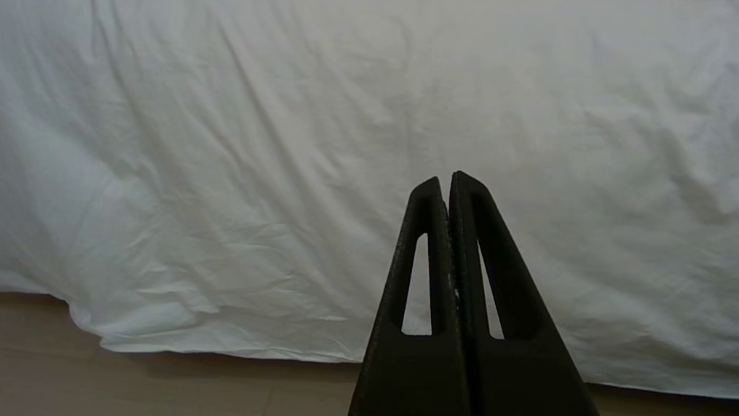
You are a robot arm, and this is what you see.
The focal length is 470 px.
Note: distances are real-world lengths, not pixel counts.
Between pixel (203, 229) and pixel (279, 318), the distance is 13.9 cm.
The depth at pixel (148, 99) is 51.7 cm.
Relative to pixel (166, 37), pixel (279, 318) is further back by 8.2 cm.
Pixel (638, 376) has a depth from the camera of 53.7 cm.
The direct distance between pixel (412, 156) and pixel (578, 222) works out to 17.9 cm.
